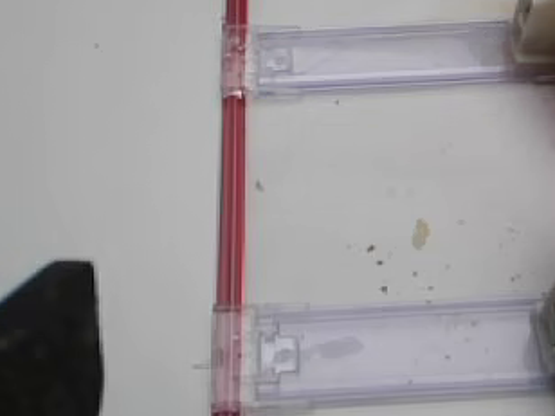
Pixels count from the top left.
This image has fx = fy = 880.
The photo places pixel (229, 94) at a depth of 0.381 m.
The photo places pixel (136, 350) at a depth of 0.335 m.
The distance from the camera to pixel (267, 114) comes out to 0.378 m.
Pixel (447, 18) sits 0.398 m from the camera.
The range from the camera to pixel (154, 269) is 0.349 m.
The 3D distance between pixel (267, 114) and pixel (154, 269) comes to 0.082 m.
